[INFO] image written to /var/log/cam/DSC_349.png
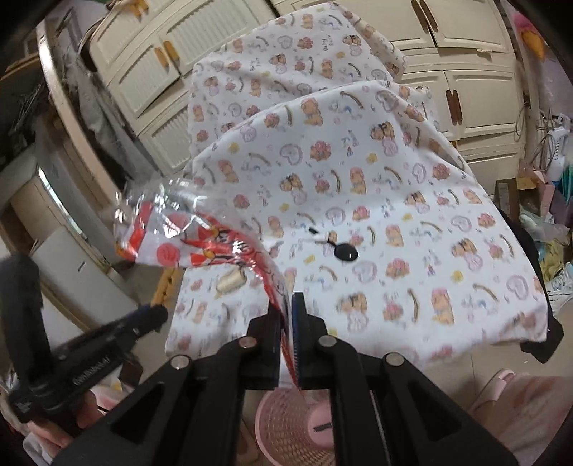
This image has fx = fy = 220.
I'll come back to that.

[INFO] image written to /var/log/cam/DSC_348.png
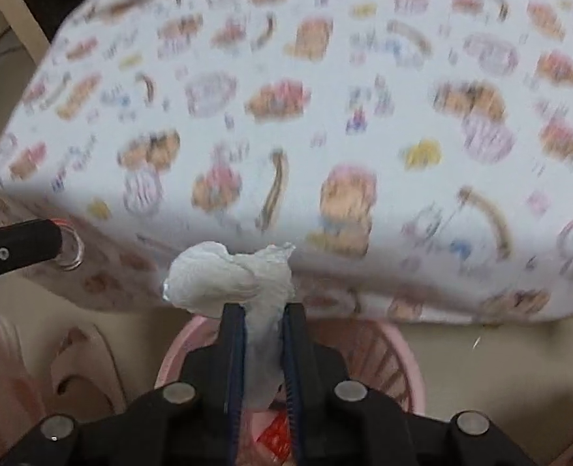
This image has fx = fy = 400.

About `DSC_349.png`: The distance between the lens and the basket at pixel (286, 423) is 15.8 inches.
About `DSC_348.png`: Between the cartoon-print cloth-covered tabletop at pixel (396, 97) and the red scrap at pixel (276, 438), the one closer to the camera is the cartoon-print cloth-covered tabletop.
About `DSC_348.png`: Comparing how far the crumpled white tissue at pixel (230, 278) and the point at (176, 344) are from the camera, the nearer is the crumpled white tissue at pixel (230, 278).
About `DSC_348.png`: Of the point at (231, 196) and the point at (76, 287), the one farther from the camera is the point at (76, 287).
